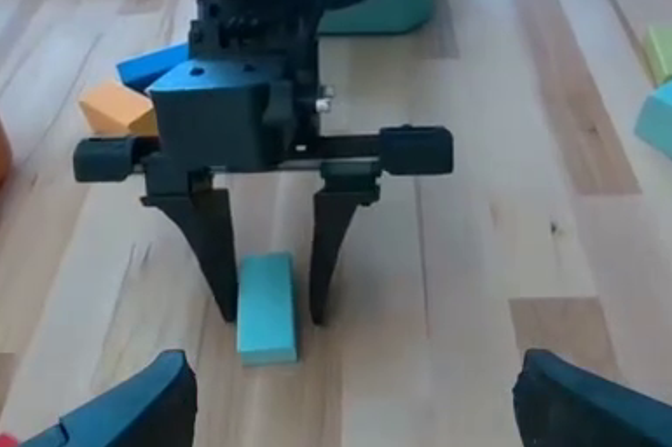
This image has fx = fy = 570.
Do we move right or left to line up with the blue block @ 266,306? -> left
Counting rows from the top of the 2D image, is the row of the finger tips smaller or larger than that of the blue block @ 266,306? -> larger
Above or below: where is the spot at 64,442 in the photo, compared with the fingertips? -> below
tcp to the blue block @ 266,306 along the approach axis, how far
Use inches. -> 7.0
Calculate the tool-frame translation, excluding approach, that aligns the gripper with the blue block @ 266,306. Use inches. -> left: 1.2 and down: 2.3
